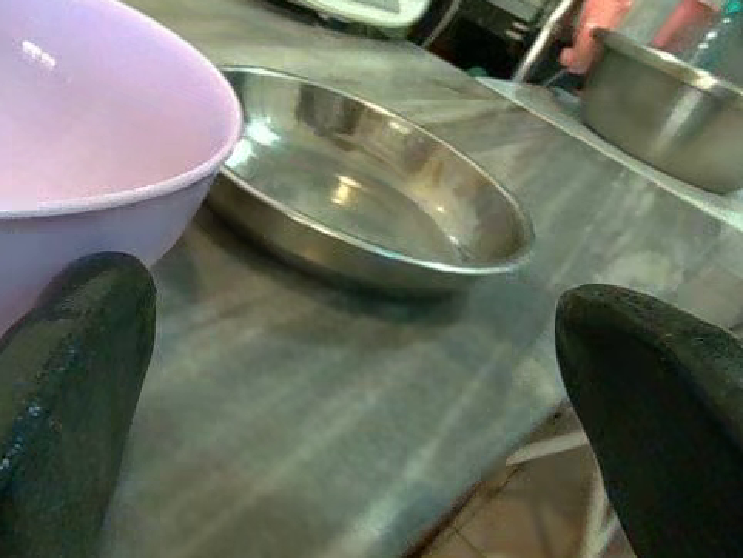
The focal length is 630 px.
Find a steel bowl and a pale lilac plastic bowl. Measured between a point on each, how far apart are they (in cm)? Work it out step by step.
Steel bowl: pixel (652, 127), depth ≈ 68.3 cm
Pale lilac plastic bowl: pixel (16, 127), depth ≈ 17.6 cm
Offset in the image plane ≈ 47.1 cm
Depth offset = 68.3 - 17.6 = 50.7 cm
Distance = sqrt(offset in the image plane^2 + depth offset^2) = sqrt(47.1^2 + 50.7^2) = 69.2 cm
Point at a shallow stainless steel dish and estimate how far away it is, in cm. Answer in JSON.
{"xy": [330, 181], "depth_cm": 28.7}
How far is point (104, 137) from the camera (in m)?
0.17
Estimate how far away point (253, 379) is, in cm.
17.4
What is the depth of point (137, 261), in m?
0.10
